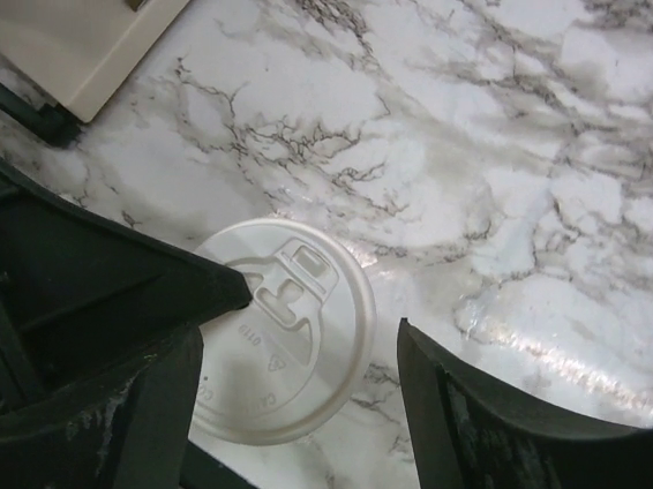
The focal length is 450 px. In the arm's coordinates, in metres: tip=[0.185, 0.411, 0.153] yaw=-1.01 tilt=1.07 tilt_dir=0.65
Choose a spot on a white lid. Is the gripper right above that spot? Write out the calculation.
White lid: at (286, 358)
Going straight down, the gripper lands at: (307, 342)
Offset right in the picture ≈ -0.008 m
Offset up in the picture ≈ -0.005 m
Picture right, in the arm's axes = (cos(yaw), sin(yaw)) = (cos(-1.01), sin(-1.01)) = (0.532, -0.847)
Picture up, in the arm's axes = (-sin(yaw), cos(yaw)) = (0.847, 0.532)
Move = offset right × picture right + offset up × picture up = -0.008 × (0.532, -0.847) + (-0.005) × (0.847, 0.532) = (-0.008, 0.004) m
Target = tip + move = (0.185, 0.411) + (-0.008, 0.004) = (0.177, 0.415) m
Distance to move = √((-0.008)² + 0.004²) = 0.009 m
Lined up (within 0.02 m)? 0.009 < 0.02, so yes
